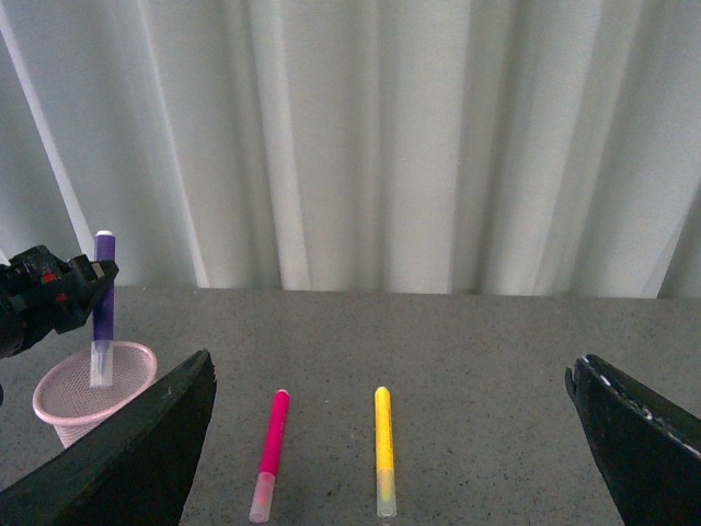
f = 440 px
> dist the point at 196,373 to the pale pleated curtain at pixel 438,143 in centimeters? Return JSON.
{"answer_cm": 50.1}
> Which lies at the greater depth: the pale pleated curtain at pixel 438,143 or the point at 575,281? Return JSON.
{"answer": "point at 575,281"}
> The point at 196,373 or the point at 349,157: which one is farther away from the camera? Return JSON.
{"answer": "point at 349,157"}
